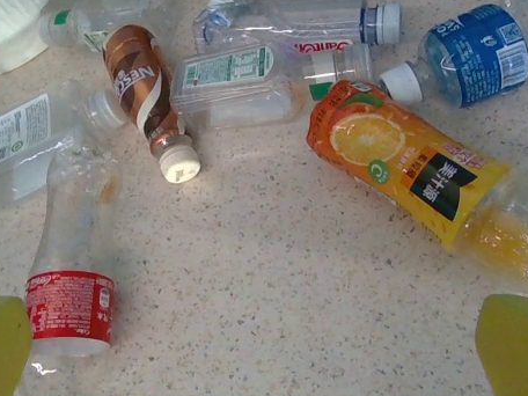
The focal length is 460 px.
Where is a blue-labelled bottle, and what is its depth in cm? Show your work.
Pixel: (481, 53)
Endpoints: (489, 5), (519, 85)
Size in pixels = sqrt((519 - 489)^2 + (85 - 5)^2) = 85 px
True size ≈ 5.8 cm
Depth = focal length * true size / size in pixels = 460 * 5.8 / 85 = 31.4 cm
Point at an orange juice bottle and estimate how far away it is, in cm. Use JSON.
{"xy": [491, 215], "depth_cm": 24.0}
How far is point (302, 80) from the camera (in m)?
0.352
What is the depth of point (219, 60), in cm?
37.2
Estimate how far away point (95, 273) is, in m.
0.326
